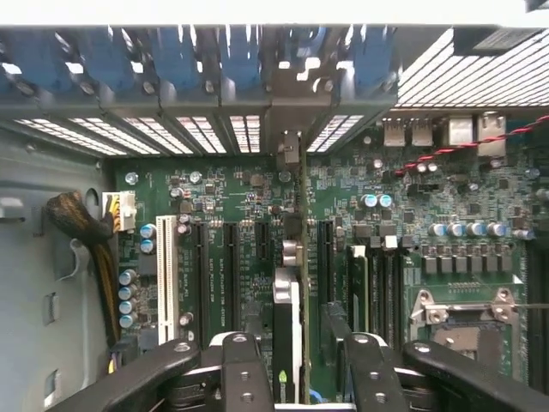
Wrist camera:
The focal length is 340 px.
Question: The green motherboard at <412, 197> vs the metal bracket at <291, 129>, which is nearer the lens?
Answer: The metal bracket.

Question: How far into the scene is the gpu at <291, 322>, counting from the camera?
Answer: Approximately 5.8 in.

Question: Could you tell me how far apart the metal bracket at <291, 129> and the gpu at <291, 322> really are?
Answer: Approximately 3.3 in.

